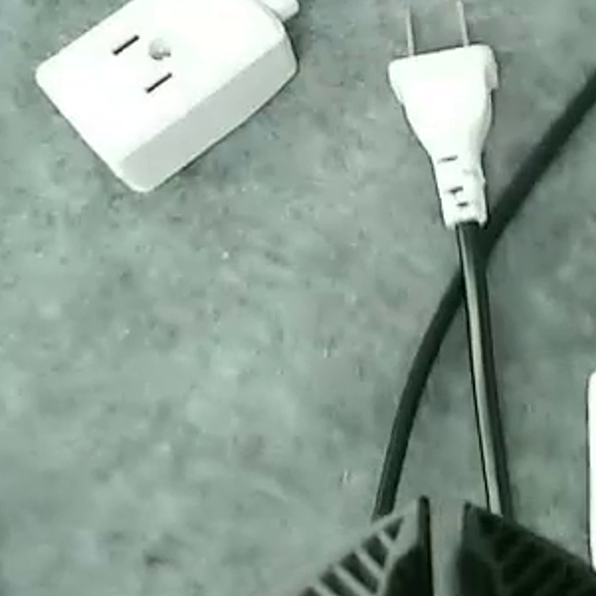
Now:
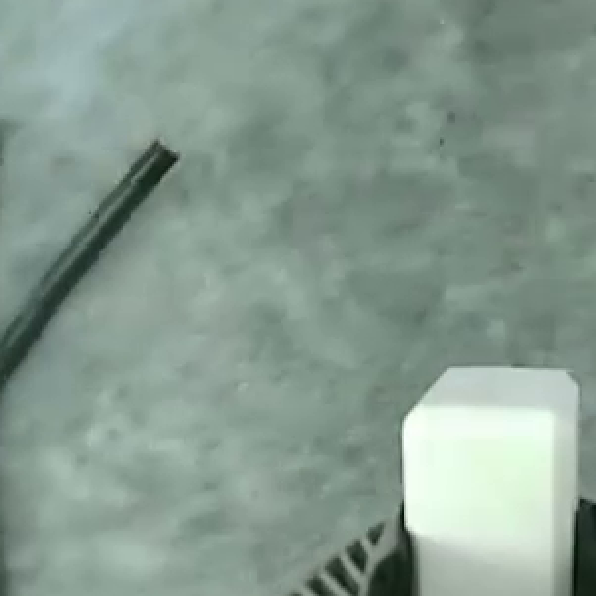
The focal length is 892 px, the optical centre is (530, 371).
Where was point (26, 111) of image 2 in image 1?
[519, 48]
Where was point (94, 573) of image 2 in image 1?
[563, 381]
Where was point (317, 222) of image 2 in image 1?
out of view
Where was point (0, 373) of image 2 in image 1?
[498, 230]
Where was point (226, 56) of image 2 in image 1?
out of view
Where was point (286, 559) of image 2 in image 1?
out of view
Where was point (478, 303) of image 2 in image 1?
out of view
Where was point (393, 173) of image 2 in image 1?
out of view
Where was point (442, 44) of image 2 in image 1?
out of view
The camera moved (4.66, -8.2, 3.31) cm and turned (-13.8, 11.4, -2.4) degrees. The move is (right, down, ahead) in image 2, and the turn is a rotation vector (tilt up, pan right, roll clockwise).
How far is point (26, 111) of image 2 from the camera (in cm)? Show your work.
Match in image 1: (519, 48)
Lens distortion: small
Without the rotation = (519, 48) rotated by (13.8, -11.4, 2.4) degrees = (345, -240)
Parallax in y = -240 - 111 = -351 px
Pixels from centre = -240 - 371 = -611 px
Depth = (focal length * move down - pixels from centre * move ahead) / parallax = (892 * (-8.2) - (-611) * 3.31) / (-351) = (-7314.4 - (-2022.41)) / (-351) = -5291.99 / (-351) = 15.1 cm
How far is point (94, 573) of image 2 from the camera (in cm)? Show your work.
Match in image 1: (563, 381)
Lens distortion: small
Without the rotation = (563, 381) rotated by (13.8, -11.4, 2.4) degrees = (386, 158)
Parallax in y = 158 - 573 = -415 px
Pixels from centre = 158 - 371 = -213 px
Depth = (focal length * move down - pixels from centre * move ahead) / parallax = (892 * (-8.2) - (-213) * 3.31) / (-415) = (-7314.4 - (-705.03)) / (-415) = -6609.37 / (-415) = 15.9 cm
